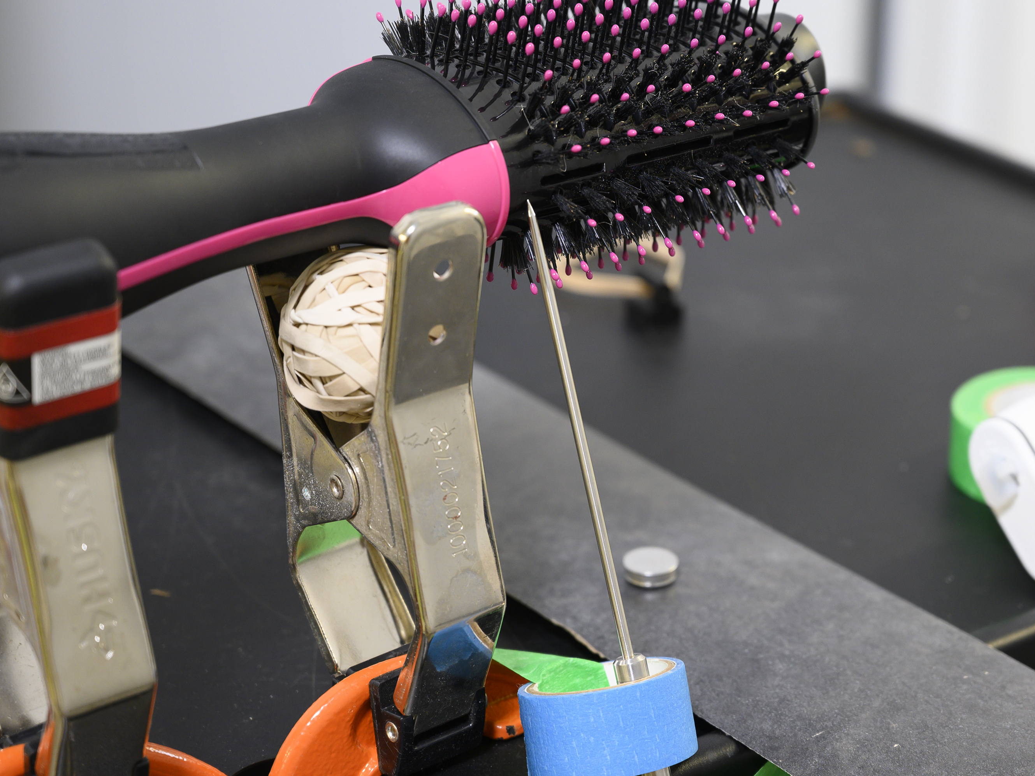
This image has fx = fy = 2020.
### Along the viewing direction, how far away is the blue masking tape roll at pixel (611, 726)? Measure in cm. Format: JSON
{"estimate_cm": 50.8}

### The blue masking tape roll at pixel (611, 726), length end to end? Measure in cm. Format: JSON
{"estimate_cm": 4.2}

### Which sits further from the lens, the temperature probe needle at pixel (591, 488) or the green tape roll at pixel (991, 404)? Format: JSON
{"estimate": "green tape roll"}

